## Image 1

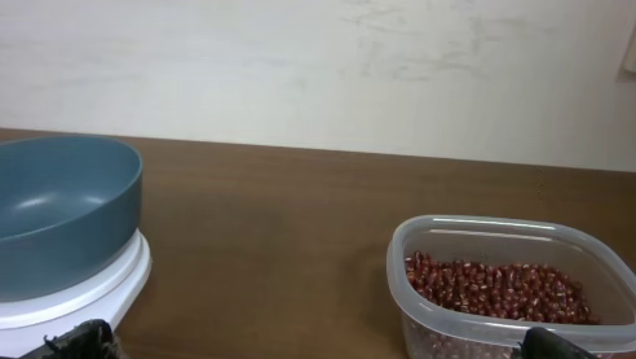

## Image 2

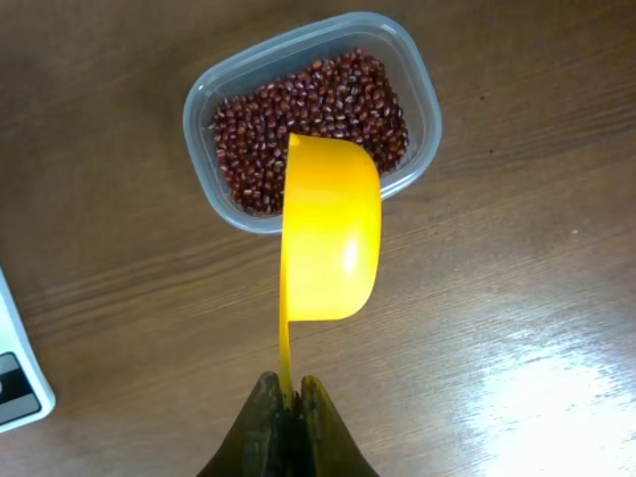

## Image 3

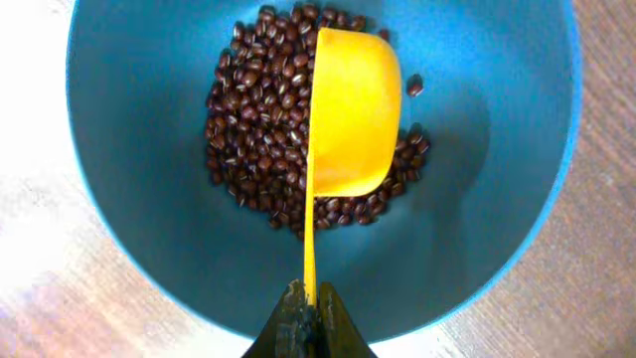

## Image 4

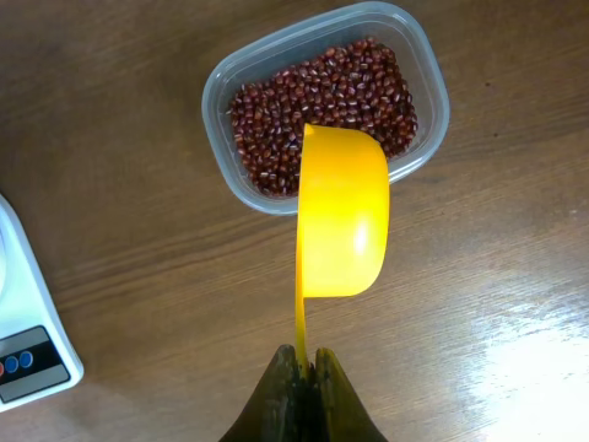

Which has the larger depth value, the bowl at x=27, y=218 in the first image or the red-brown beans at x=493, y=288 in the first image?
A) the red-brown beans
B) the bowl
B
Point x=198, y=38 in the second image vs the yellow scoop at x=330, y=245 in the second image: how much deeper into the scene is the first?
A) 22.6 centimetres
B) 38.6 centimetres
A
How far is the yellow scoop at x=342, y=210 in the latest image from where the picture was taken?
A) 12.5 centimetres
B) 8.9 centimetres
A
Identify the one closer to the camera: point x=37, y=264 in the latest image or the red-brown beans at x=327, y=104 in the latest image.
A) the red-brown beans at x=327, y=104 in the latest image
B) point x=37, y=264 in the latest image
A
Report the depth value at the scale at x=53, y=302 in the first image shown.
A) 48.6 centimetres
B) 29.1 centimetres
B
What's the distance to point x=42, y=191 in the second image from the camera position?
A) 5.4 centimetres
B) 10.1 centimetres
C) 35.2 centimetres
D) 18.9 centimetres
C
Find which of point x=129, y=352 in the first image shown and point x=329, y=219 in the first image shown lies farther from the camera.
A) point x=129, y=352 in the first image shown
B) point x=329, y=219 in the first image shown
B
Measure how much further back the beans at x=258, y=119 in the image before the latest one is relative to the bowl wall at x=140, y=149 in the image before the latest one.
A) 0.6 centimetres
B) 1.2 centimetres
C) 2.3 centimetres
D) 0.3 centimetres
C
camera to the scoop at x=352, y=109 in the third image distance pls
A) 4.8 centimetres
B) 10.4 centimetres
B
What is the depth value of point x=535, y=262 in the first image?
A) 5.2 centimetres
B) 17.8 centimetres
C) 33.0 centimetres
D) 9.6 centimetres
C
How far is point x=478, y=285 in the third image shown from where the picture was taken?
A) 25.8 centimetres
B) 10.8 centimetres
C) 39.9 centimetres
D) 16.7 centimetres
B
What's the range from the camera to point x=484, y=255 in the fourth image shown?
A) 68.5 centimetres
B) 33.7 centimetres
B
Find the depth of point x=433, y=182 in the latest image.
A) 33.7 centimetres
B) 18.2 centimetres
A
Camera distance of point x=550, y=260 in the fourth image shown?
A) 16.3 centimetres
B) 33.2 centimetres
B
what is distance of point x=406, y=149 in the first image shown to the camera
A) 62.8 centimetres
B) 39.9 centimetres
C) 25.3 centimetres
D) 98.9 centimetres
A
